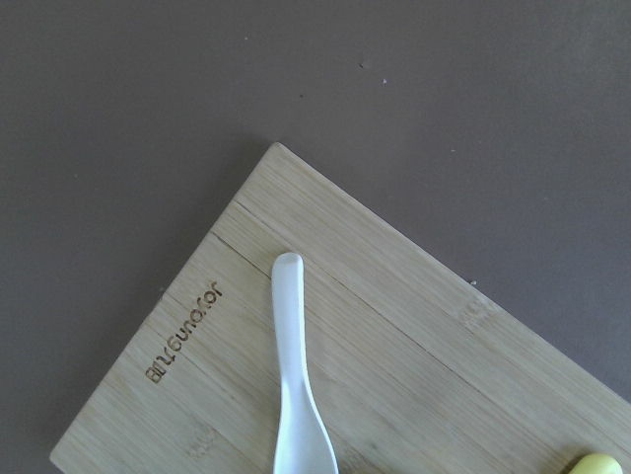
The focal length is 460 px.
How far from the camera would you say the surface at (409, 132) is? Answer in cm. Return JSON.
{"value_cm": 26.0}
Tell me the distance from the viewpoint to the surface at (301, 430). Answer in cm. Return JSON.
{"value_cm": 24.1}
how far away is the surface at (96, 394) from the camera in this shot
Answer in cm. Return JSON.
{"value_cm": 27.2}
